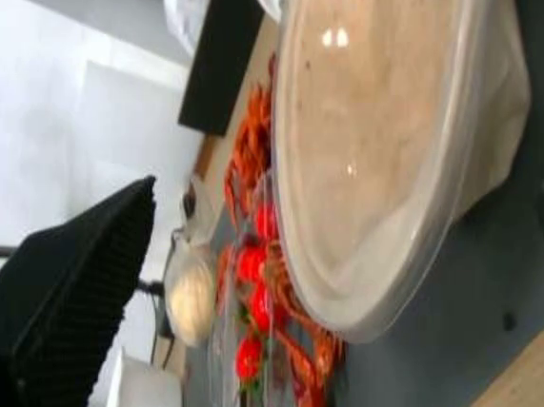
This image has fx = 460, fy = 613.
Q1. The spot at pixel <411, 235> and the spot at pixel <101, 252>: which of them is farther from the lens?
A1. spot at pixel <411, 235>

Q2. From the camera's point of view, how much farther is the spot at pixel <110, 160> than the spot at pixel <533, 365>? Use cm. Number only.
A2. 70.7

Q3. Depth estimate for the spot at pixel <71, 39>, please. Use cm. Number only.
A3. 76.7

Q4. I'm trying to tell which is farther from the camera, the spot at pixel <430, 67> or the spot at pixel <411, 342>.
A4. spot at pixel <411, 342>

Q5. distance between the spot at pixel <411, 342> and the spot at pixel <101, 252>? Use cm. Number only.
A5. 16.2

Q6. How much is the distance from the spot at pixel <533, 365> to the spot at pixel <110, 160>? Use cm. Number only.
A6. 80.8

